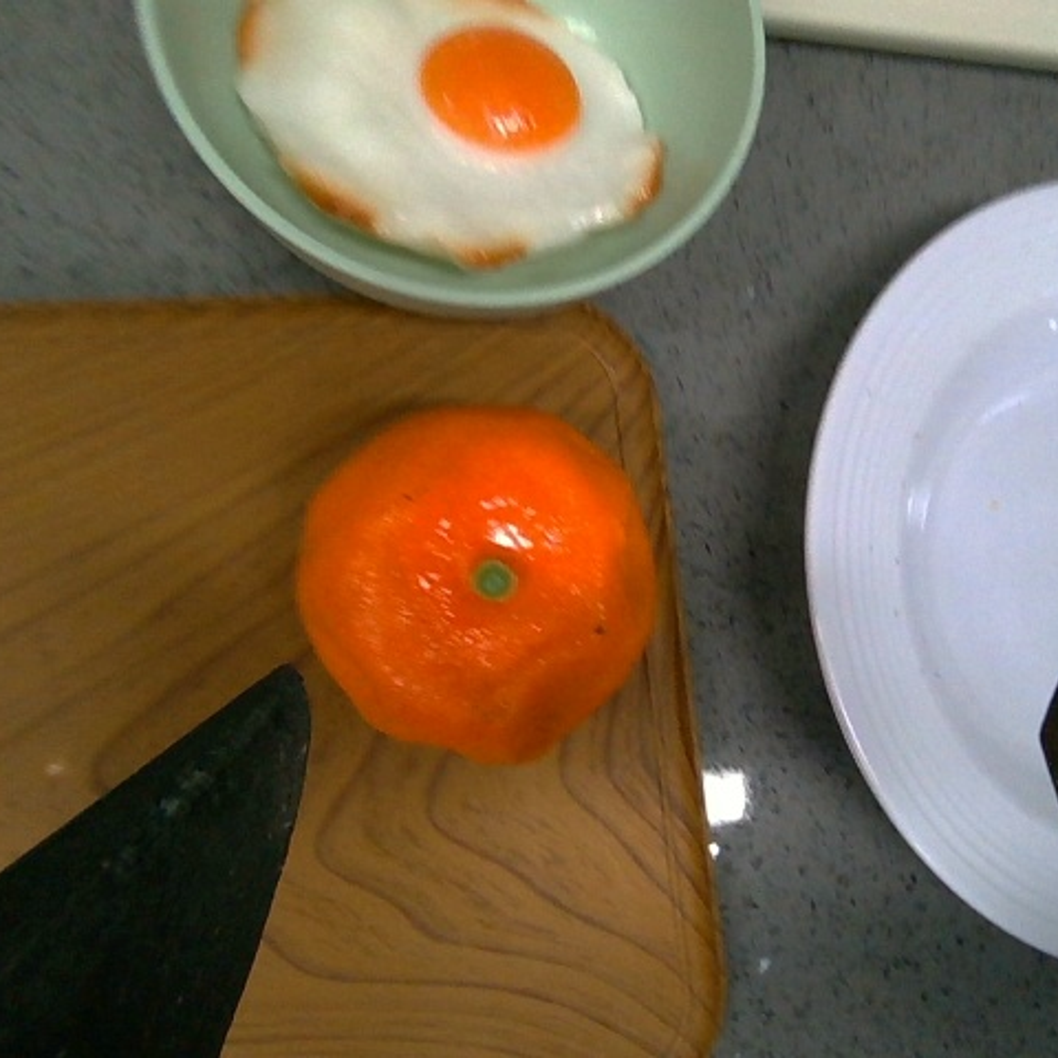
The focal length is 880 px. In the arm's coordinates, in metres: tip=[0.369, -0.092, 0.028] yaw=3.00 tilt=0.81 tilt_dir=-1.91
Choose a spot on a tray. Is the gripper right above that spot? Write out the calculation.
Tray: at (100, 468)
Going straight down, the gripper lands at: (559, 731)
Offset right in the image ≈ -0.100 m
Offset up in the image ≈ 0.058 m
Image right, in the arm's axes = (cos(yaw), sin(yaw)) = (cos(3.00), sin(3.00)) = (-0.990, 0.141)
Image up, in the arm's axes = (-sin(yaw), cos(yaw)) = (-0.141, -0.990)
Move = offset right × image right + offset up × image up = -0.100 × (-0.990, 0.141) + 0.058 × (-0.141, -0.990) = (0.091, -0.072) m
Target = tip + move = (0.369, -0.092) + (0.091, -0.072) = (0.460, -0.164) m
Length of the move = √(0.091² + (-0.072)²) = 0.116 m
Lined up (within 0.02 m)? 0.116 ≥ 0.02, so no
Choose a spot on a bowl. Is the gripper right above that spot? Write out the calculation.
Bowl: at (688, 56)
Going straight down, the gripper lands at: (559, 731)
Offset right in the image ≈ 0.029 m
Offset up in the image ≈ 0.165 m
Image right, in the arm's axes = (cos(yaw), sin(yaw)) = (cos(3.00), sin(3.00)) = (-0.990, 0.141)
Image up, in the arm's axes = (-sin(yaw), cos(yaw)) = (-0.141, -0.990)
Move = offset right × image right + offset up × image up = 0.029 × (-0.990, 0.141) + 0.165 × (-0.141, -0.990) = (-0.052, -0.159) m
Target = tip + move = (0.369, -0.092) + (-0.052, -0.159) = (0.317, -0.251) m
Length of the move = √((-0.052)² + (-0.159)²) = 0.167 m
Lined up (within 0.02 m)? 0.167 ≥ 0.02, so no
